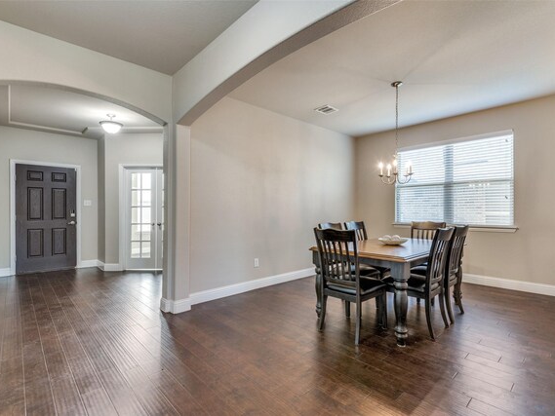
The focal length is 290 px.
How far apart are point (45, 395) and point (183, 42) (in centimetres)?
298

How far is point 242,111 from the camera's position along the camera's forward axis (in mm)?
4210

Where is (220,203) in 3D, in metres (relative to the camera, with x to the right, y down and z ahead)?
(-0.76, -0.07, 3.96)

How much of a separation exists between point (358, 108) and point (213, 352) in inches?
148

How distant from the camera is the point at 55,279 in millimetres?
5068

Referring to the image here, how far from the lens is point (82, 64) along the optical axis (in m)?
2.81

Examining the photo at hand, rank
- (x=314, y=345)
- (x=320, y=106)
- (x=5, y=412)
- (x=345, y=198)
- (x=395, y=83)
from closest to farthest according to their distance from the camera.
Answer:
(x=5, y=412), (x=314, y=345), (x=395, y=83), (x=320, y=106), (x=345, y=198)

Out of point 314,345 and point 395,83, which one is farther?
point 395,83

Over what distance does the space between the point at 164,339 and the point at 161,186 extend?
3.77m

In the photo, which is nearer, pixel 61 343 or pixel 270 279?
pixel 61 343

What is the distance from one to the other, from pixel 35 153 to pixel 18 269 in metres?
2.19

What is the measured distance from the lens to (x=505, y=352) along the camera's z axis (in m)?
2.37

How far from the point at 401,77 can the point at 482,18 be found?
3.40ft

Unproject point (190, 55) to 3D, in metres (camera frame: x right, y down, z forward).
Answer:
(-0.88, -1.57, 2.99)

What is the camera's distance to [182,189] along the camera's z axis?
3.43 m

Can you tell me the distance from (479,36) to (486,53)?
37 cm

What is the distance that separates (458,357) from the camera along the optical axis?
7.55 feet

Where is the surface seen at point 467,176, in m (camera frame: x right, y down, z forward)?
(3.11, -0.51, 4.64)

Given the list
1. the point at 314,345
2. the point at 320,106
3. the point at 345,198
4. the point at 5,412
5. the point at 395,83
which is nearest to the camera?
the point at 5,412

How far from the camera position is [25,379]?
2.10 metres

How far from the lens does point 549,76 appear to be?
129 inches

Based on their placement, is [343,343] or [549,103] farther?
[549,103]

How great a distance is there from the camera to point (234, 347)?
8.32 ft
